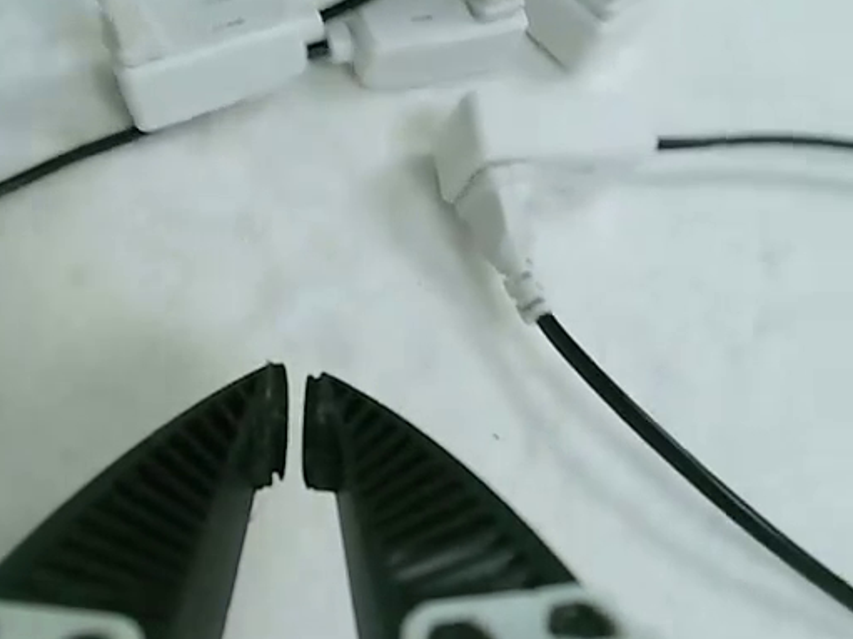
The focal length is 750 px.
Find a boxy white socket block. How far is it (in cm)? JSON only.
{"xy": [234, 39], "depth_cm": 20.2}
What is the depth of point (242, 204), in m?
0.20
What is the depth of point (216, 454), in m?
0.11
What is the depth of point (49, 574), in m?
0.09
